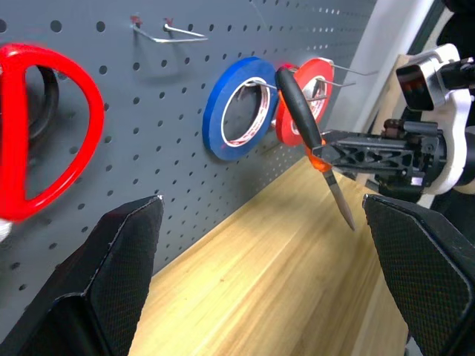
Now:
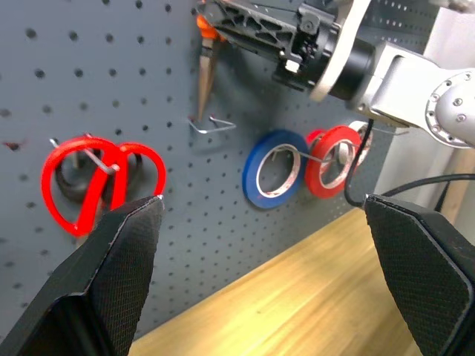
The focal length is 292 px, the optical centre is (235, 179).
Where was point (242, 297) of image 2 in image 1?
[201, 265]
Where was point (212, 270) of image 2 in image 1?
[165, 239]
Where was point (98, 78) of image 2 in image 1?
out of view
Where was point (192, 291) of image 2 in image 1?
hidden
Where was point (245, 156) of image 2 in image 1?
[208, 91]
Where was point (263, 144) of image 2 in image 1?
[231, 75]
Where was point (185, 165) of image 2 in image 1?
[129, 99]
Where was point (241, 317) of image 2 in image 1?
[203, 289]
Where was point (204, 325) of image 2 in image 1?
[160, 305]
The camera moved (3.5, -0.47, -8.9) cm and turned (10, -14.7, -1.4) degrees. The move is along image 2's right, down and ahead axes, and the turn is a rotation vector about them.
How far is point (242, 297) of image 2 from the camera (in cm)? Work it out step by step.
Same point in image 1: (201, 265)
Lens distortion: small
Corrected for the turn = (201, 265) rotated by (-10, 14.7, 1.4) degrees = (274, 325)
Shift in x = 274 - 242 = 32 px
Pixels from centre = 274 - 235 = 39 px
Depth = (focal length × move right - pixels from centre × move ahead) / shift = (292 × 3.5 - 39 × (-8.9)) / 32 = (1022 - (-347.1)) / 32 = 1369.1 / 32 = 42.8 cm
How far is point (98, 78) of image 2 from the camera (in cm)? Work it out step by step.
Same point in image 1: out of view, so can't triangulate
Depth ≈ 22.8 cm
